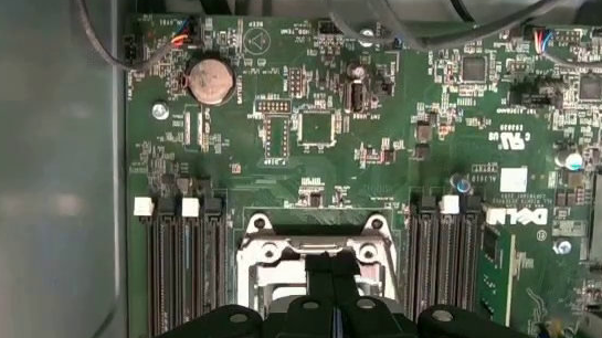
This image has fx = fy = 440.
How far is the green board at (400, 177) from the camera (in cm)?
21.6
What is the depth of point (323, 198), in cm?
21.2
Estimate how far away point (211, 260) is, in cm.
21.0
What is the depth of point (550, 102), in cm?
20.1
